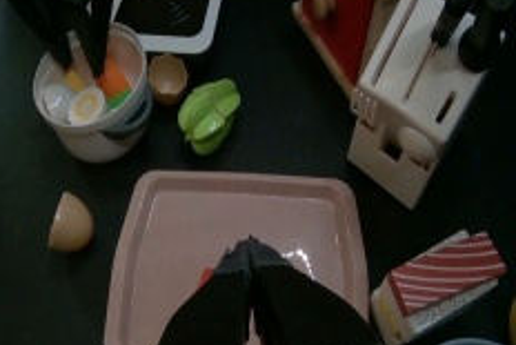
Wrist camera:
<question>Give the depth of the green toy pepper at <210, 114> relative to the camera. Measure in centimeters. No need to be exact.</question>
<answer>33 centimeters</answer>
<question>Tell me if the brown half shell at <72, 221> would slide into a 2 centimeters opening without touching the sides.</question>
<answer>no</answer>
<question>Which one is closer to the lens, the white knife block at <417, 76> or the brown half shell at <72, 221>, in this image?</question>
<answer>the white knife block</answer>
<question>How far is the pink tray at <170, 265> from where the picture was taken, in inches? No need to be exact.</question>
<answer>12 inches</answer>
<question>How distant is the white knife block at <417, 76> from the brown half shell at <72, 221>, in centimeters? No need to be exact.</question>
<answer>28 centimeters</answer>
